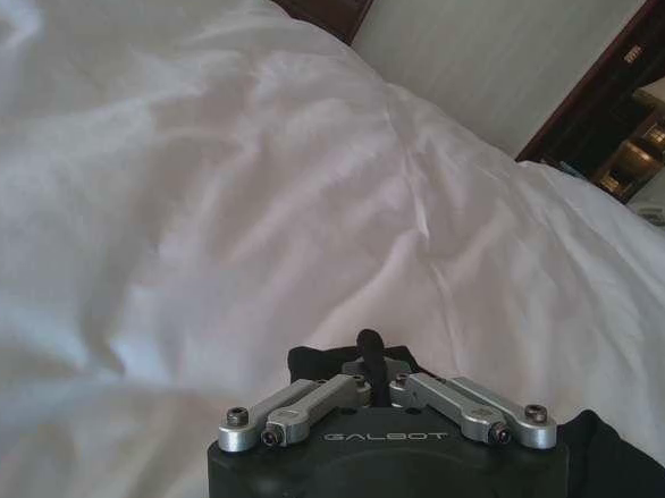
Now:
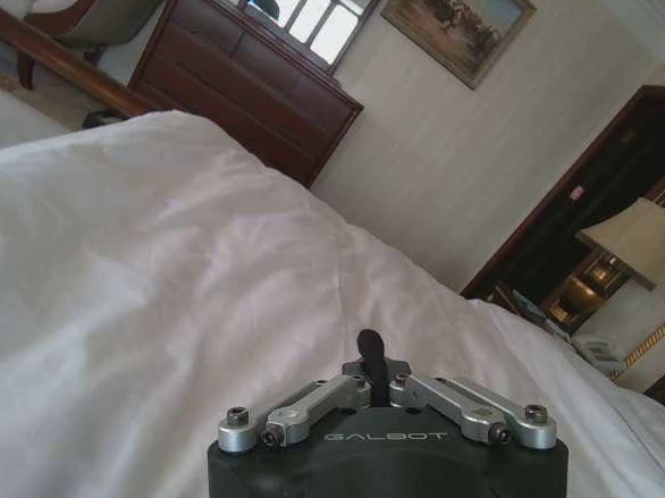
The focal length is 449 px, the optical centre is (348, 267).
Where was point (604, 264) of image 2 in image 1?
[664, 125]
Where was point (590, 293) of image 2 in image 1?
[646, 158]
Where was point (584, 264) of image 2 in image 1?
[641, 129]
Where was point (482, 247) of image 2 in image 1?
[524, 126]
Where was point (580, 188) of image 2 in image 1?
[637, 48]
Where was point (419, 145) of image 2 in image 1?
[454, 11]
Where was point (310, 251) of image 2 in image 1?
[356, 87]
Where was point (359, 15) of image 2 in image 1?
out of view
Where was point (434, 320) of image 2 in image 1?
[489, 164]
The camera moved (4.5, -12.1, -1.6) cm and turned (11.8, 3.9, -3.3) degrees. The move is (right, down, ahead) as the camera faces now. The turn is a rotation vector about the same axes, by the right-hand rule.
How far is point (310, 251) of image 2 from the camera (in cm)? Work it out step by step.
In image 1: (356, 87)
Lens distortion: small
With the camera's turn undone = (356, 87) rotated by (-11.8, -3.9, 3.3) degrees = (333, 187)
Parallax in y = 187 - 251 = -64 px
Pixels from centre = 187 - 267 = -80 px
Depth = (focal length × move down - pixels from centre × move ahead) / parallax = (449 × (-12.1) - (-80) × (-1.6)) / (-64) = (-5432.9 - 128) / (-64) = -5560.9 / (-64) = 86.9 cm
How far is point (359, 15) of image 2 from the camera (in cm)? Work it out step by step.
In image 1: out of view, so can't triangulate
Estimated depth ≈ 277.4 cm
